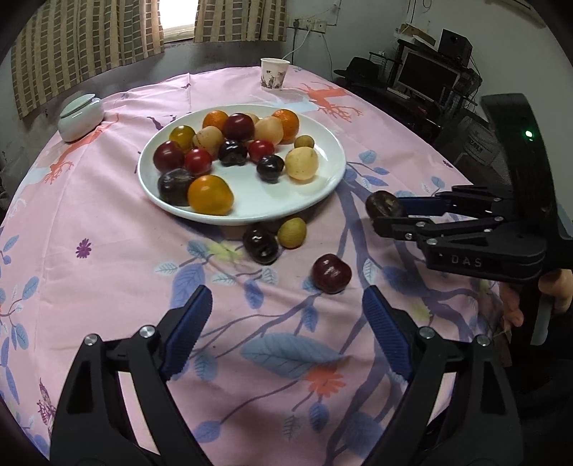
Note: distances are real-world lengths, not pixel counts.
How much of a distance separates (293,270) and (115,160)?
0.316 meters

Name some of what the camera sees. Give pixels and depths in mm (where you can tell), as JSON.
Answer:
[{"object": "paper cup", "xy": [274, 74], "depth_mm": 430}, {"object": "monitor", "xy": [426, 77], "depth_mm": 967}, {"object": "white lidded jar", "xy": [81, 117]}, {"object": "dark red plum", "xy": [331, 274], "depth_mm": 165}, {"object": "white plate", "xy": [251, 212]}, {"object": "yellow-green fruit", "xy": [293, 233], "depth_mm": 189}]

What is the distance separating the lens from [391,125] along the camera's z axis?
0.399 meters

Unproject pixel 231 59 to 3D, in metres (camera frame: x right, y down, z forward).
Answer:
(-0.295, -0.901, 0.897)

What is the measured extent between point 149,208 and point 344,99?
0.475m

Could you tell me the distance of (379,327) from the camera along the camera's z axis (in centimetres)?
9.0

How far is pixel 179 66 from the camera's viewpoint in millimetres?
802

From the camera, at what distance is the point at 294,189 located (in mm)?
241

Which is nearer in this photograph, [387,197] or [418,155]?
[387,197]

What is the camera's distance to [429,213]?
0.177 metres

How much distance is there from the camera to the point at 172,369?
61 mm

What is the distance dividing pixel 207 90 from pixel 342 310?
556 millimetres

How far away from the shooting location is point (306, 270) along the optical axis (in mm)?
186

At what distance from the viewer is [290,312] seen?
159 millimetres

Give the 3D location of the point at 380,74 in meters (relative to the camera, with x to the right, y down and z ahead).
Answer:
(0.642, -1.042, 1.122)

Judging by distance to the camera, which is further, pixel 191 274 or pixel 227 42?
pixel 227 42

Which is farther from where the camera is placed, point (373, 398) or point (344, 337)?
point (344, 337)

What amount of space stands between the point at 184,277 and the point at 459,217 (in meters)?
0.350
